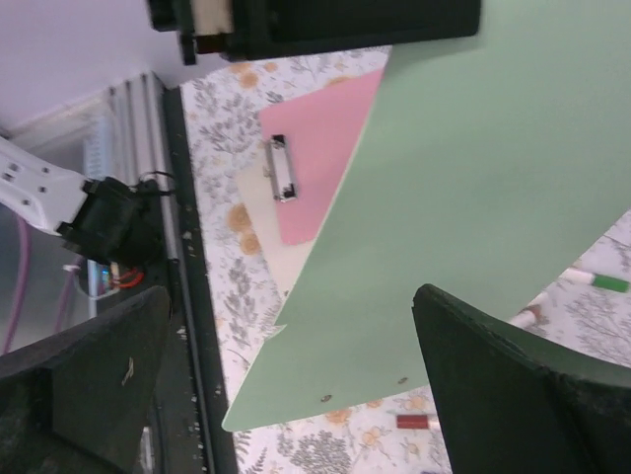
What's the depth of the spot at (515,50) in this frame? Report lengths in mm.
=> about 154 millimetres
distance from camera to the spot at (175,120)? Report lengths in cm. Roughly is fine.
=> about 64 centimetres
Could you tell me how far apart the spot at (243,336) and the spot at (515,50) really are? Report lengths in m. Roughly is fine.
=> about 0.41 metres
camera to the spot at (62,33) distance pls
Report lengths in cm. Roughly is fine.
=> about 58 centimetres
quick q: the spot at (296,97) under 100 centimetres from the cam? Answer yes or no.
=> yes
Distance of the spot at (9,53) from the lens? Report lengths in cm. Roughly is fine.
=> about 59 centimetres
